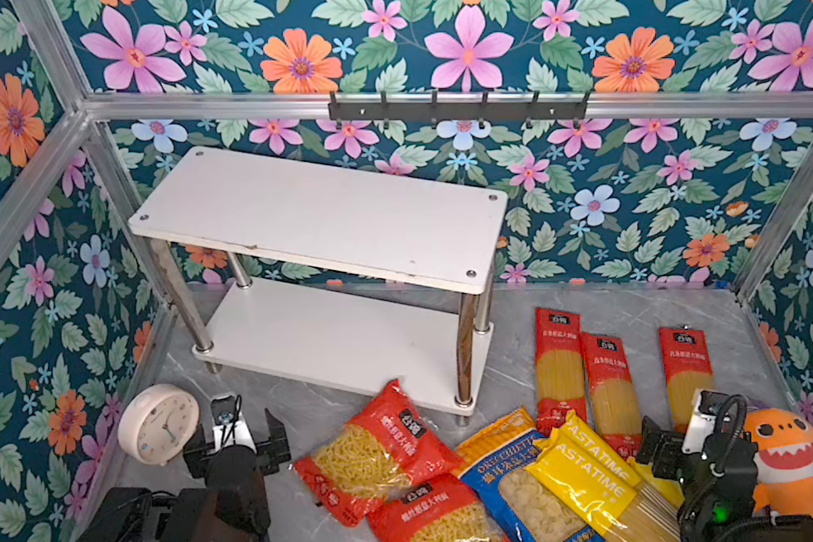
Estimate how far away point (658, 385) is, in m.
1.084
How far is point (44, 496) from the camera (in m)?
0.902
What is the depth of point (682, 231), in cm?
116.0
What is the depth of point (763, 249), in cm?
116.4
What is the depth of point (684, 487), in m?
0.809
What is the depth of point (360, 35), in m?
0.878
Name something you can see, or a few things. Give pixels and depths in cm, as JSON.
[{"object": "black hook rail", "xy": [385, 109], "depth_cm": 93.9}]
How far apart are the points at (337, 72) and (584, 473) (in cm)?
70.9
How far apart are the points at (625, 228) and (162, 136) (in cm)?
84.6
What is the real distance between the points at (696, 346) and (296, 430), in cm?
73.5
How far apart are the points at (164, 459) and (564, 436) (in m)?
0.637
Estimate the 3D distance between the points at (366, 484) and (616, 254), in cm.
68.3
